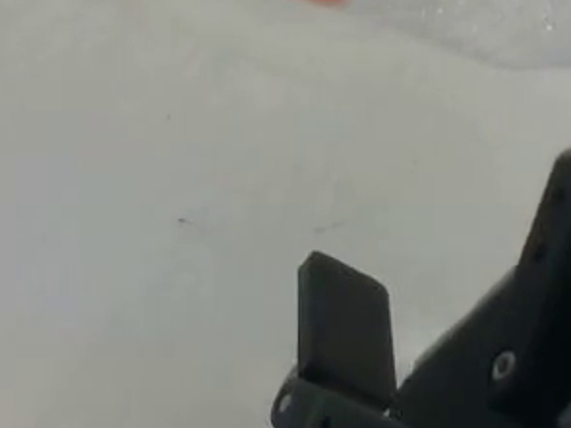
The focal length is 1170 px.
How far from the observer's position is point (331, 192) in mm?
485

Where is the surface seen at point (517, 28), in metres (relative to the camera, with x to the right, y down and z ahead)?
(0.068, -0.055, 0.349)

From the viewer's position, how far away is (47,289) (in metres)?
0.46

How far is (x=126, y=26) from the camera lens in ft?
1.23

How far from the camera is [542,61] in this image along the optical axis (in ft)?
1.22

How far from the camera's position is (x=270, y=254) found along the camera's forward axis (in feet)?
1.64

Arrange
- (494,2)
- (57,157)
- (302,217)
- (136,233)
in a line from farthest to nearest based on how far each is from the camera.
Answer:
(302,217) → (136,233) → (57,157) → (494,2)

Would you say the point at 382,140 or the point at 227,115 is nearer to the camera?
the point at 227,115

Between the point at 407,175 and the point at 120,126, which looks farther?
the point at 407,175

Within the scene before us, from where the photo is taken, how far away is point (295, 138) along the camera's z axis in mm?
448

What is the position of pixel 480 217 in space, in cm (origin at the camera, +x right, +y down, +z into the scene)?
(9.2, 0.2, 54.9)

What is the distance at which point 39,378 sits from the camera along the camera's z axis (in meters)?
0.50

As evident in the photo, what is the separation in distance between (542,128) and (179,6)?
0.20 metres

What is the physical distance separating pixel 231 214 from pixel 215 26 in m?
0.10

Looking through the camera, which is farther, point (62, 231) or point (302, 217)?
point (302, 217)

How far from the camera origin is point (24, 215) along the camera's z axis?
0.42 meters

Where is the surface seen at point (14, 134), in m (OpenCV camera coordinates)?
(-0.088, -0.025, 0.389)

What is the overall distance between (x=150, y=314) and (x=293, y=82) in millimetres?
130

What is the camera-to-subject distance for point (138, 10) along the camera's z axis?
0.37m

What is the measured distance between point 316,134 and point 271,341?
0.462 feet

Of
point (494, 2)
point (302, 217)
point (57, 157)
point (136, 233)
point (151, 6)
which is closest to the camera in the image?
point (494, 2)

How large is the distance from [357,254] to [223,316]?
0.217 feet

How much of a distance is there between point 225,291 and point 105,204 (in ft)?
0.31
